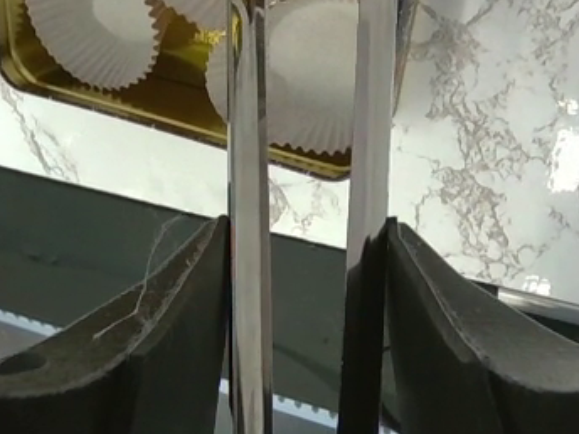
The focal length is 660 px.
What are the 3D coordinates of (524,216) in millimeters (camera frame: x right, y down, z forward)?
(106, -1, 295)

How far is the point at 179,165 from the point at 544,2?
0.654 feet

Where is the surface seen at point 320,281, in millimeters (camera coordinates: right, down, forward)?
(17, 34, 358)

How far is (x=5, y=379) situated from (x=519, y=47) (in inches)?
9.51

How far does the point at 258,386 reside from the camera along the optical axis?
13.8 cm

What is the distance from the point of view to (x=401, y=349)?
0.120 m

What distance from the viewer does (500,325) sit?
0.291 ft

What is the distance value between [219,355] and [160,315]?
38 millimetres

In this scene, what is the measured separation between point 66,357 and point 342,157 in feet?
0.640

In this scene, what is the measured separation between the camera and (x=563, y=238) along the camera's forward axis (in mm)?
294

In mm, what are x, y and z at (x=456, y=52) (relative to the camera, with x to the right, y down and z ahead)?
(70, -69, 267)

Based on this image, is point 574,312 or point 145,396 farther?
point 574,312

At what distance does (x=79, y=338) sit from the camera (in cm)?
8.6

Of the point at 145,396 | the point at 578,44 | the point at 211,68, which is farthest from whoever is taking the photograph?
the point at 211,68

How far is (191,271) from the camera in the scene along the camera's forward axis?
11.2 centimetres

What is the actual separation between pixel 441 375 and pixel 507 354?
0.033 ft

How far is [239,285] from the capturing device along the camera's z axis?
13.9 centimetres

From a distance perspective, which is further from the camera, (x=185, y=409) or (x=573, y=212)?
(x=573, y=212)

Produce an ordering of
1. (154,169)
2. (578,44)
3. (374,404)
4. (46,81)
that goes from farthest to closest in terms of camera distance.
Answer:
(154,169)
(46,81)
(578,44)
(374,404)

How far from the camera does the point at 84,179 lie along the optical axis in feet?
1.257

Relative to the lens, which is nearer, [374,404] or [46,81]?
[374,404]

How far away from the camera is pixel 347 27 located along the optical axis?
0.246 meters

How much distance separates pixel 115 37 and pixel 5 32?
47mm
